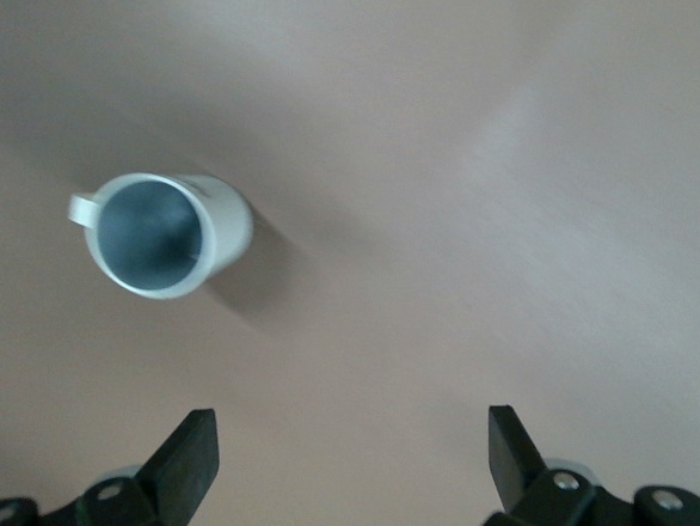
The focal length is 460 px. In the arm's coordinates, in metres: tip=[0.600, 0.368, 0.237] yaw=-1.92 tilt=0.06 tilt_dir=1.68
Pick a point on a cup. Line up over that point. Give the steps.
Cup: at (131, 237)
Going straight down, the gripper lands at: (383, 276)
Offset right in the image ≈ -0.177 m
Offset up in the image ≈ 0.045 m
Image right, in the arm's axes = (cos(yaw), sin(yaw)) = (cos(-1.92), sin(-1.92)) = (-0.342, -0.940)
Image up, in the arm's axes = (-sin(yaw), cos(yaw)) = (0.940, -0.342)
Move = offset right * image right + offset up * image up = -0.177 * (-0.342, -0.940) + 0.045 * (0.940, -0.342) = (0.103, 0.151) m
New position = tip + move = (0.600, 0.368) + (0.103, 0.151) = (0.703, 0.519) m
Distance to move = sqrt(0.103^2 + 0.151^2) = 0.183 m
Already lined up (within 0.02 m)? 0.183 >= 0.02, so no
